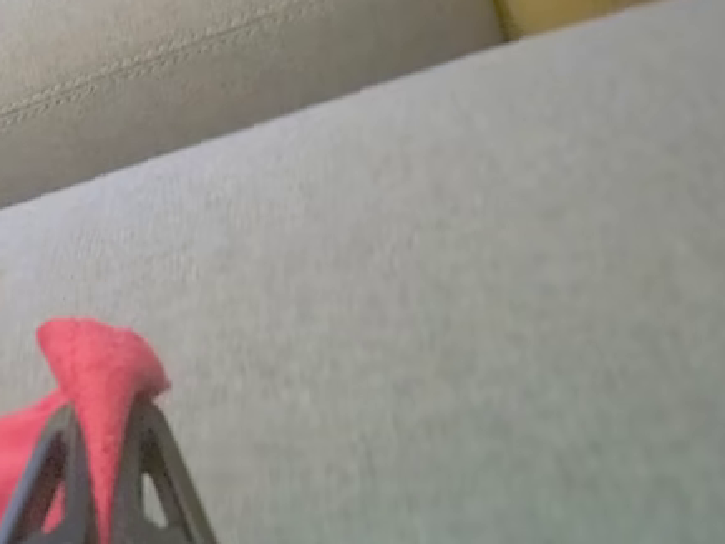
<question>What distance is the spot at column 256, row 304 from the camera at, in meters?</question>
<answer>Roughly 0.217 meters from the viewpoint.</answer>
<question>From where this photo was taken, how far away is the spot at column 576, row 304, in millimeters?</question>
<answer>Maybe 199 millimeters.</answer>
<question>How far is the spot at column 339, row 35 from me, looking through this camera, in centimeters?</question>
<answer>The depth is 45.8 centimeters.</answer>
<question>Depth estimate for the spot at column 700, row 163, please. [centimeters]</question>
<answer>Approximately 23.0 centimeters.</answer>
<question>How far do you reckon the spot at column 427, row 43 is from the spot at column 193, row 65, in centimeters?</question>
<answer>Somewhere around 12.2 centimeters.</answer>
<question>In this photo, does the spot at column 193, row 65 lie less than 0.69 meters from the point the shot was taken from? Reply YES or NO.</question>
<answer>YES</answer>
